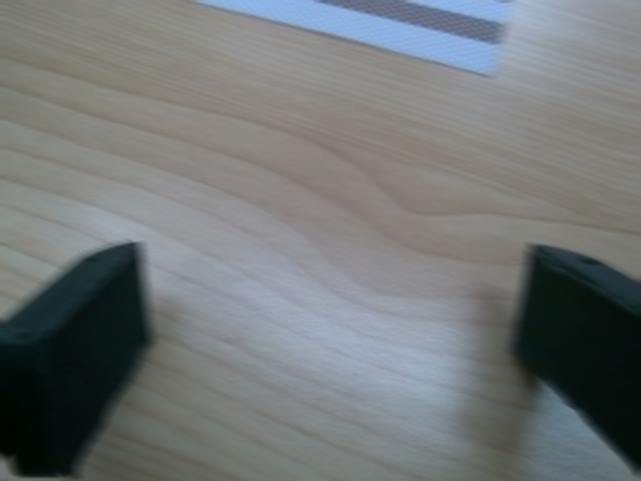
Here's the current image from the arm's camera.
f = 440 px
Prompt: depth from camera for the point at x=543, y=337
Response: 3.3 in

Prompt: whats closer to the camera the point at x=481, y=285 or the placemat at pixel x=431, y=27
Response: The point at x=481, y=285

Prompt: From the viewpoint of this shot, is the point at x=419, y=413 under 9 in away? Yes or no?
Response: Yes

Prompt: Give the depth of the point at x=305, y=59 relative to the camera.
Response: 5.6 in

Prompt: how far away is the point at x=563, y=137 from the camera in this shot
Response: 5.2 in

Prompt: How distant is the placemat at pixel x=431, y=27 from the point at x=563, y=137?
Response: 2.2 in

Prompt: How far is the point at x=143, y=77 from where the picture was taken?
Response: 5.4 in

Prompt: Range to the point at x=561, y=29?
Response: 5.9 in

